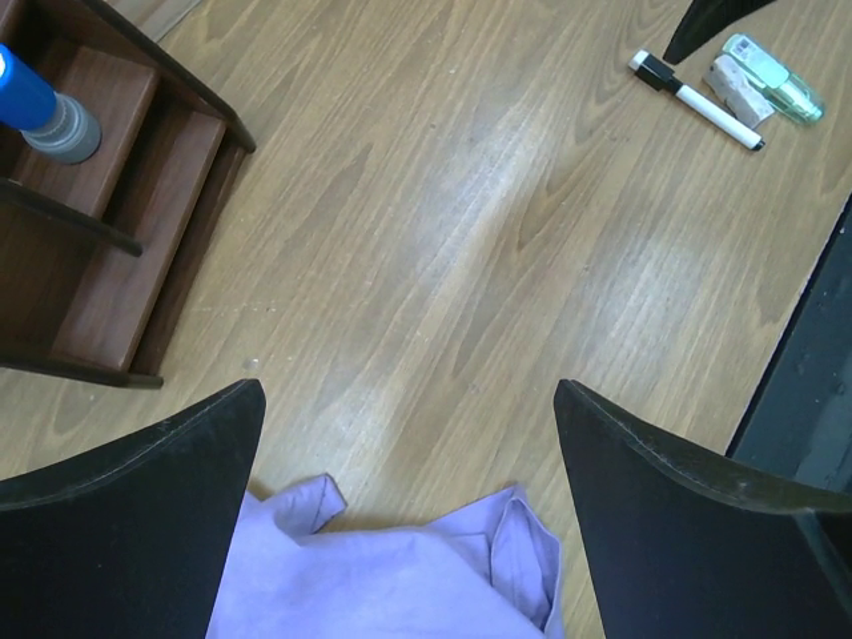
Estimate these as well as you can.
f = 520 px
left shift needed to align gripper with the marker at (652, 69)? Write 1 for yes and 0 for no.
0
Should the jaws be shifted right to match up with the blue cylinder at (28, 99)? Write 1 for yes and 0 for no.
0
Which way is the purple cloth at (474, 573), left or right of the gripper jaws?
right
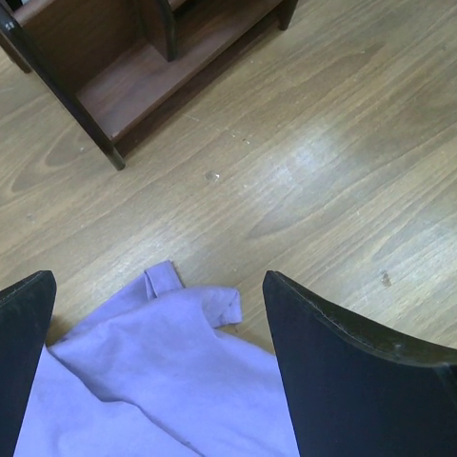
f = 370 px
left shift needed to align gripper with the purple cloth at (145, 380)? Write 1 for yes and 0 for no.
1
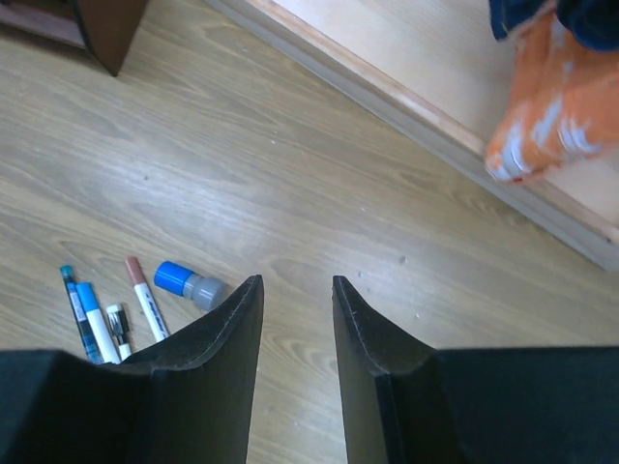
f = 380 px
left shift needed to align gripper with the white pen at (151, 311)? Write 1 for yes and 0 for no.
1
